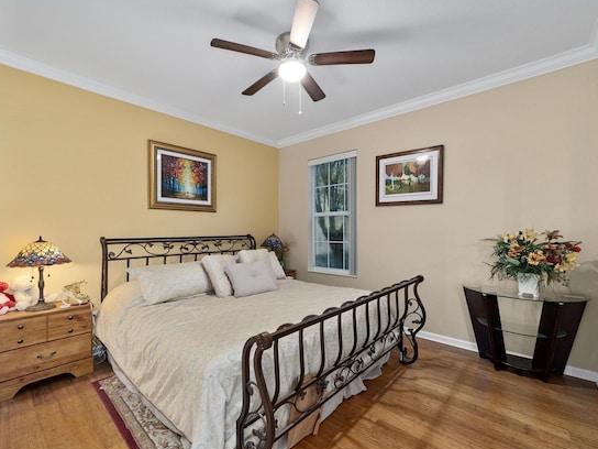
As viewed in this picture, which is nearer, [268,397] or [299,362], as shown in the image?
[268,397]

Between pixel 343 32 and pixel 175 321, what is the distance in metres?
2.45

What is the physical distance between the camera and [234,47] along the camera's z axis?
6.23ft

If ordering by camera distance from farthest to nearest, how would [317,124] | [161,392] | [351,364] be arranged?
1. [317,124]
2. [351,364]
3. [161,392]

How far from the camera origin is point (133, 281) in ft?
9.07

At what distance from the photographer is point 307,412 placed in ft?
5.63

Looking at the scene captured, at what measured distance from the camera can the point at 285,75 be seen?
2136 millimetres

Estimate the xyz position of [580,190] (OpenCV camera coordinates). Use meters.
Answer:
(2.39, -0.28, 2.57)

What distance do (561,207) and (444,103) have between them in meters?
1.49

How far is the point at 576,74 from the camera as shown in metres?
2.58

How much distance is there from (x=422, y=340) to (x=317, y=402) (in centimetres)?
203

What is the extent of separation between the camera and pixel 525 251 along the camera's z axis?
252 cm

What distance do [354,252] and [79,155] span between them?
3.33m

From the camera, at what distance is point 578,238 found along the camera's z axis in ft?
8.45

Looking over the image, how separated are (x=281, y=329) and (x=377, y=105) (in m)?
3.01

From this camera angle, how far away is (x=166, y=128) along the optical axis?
342 cm

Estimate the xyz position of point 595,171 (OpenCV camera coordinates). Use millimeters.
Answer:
(2450, -442, 2509)

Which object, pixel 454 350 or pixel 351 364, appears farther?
pixel 454 350

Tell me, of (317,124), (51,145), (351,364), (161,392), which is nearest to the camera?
(161,392)

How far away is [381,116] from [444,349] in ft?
9.07

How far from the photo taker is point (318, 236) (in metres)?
4.50

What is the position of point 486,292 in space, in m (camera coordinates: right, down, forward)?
(1.69, 0.61, 2.72)

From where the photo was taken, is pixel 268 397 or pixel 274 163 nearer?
pixel 268 397
